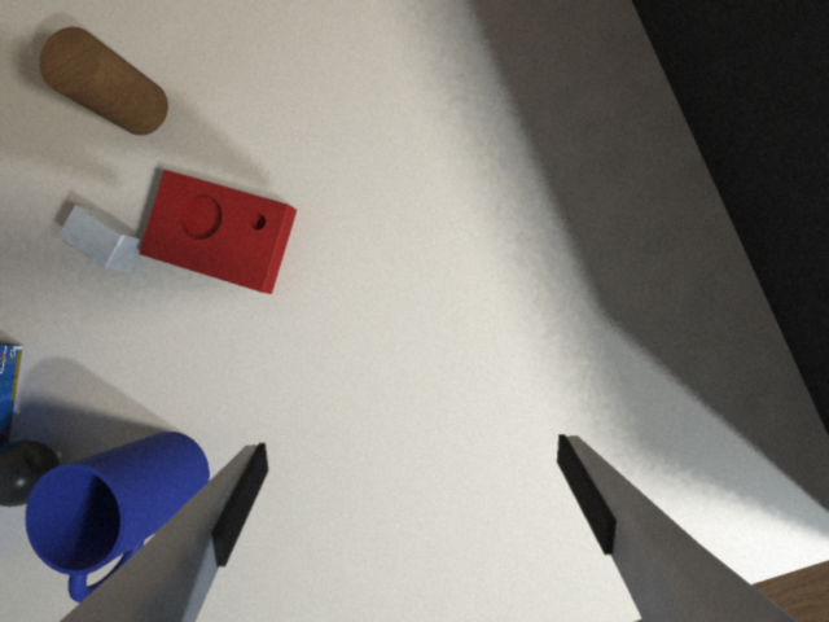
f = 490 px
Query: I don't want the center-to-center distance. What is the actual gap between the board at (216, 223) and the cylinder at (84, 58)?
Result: approximately 43 mm
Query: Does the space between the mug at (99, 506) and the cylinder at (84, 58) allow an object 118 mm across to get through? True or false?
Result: true
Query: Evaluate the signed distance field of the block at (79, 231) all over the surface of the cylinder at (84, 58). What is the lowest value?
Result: approximately 69 mm
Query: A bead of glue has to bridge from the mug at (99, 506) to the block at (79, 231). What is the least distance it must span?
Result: approximately 131 mm
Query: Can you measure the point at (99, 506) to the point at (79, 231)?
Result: approximately 205 mm
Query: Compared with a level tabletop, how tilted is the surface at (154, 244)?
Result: approximately 0°
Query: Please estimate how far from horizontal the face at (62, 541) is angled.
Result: approximately 90°
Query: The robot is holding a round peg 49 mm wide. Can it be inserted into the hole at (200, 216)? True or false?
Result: false
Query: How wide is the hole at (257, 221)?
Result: approximately 13 mm
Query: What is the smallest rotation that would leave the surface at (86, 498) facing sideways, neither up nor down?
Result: approximately 0°
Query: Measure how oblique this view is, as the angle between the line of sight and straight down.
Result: approximately 7°
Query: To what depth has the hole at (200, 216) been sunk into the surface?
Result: approximately 8 mm
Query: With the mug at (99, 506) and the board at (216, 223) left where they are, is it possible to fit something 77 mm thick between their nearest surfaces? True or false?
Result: true
